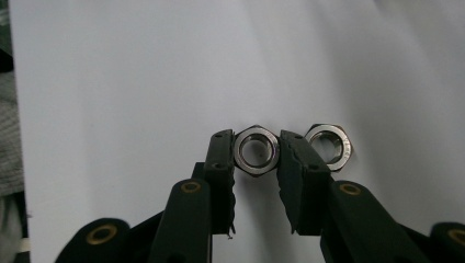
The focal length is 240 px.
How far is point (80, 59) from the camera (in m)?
0.149
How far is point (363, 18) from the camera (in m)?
0.128
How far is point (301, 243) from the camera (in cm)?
11.0
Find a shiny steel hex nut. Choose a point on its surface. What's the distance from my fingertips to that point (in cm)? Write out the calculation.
Where the fingertips would meet: pixel (251, 145), depth ≈ 11.2 cm
Shiny steel hex nut: pixel (256, 134), depth ≈ 9.4 cm
Ahead = object depth - fingertip depth = 9.4 - 11.2 = -1.8 cm
Right of the fingertips ≈ 0.1 cm
Down from the fingertips ≈ -0.5 cm
Distance = √(ahead² + right² + down²) = √((-1.8)² + 0.1² + (-0.5)²) = 1.9 cm
